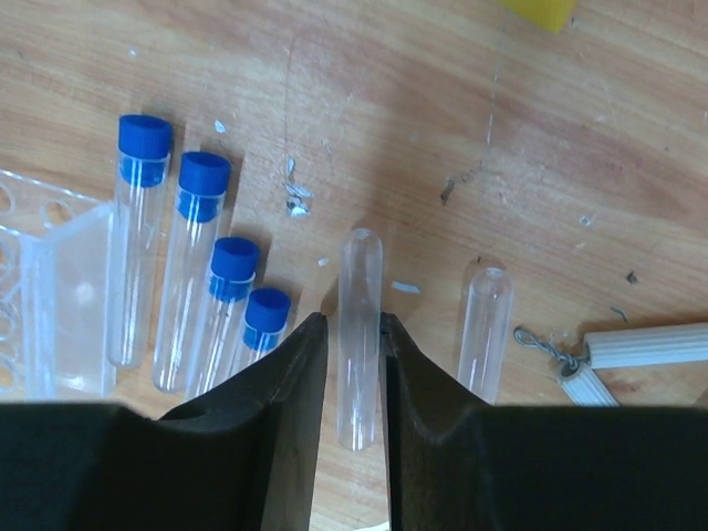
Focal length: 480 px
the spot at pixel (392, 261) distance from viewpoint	141 mm
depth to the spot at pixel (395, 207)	134 mm
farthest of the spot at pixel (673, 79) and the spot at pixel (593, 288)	The spot at pixel (593, 288)
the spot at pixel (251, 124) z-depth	130 mm
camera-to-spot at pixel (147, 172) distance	130 mm
